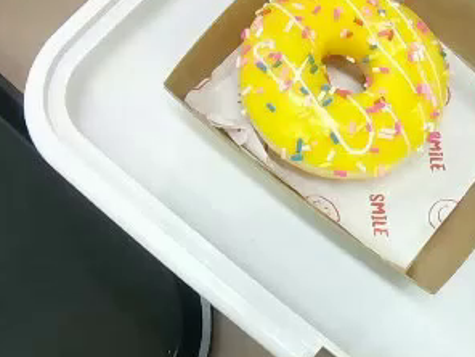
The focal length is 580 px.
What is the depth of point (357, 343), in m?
0.25
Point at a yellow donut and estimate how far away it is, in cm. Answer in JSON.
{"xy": [334, 132], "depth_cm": 23.3}
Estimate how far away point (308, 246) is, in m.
0.26
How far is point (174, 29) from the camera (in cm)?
26.4
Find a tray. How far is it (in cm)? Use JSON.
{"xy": [106, 124], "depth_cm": 24.8}
